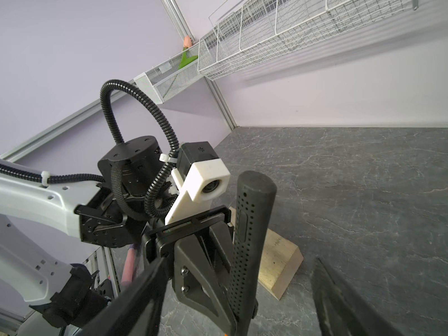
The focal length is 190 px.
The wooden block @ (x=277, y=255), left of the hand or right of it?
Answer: right
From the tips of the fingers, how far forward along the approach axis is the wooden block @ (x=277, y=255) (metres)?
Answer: 0.165
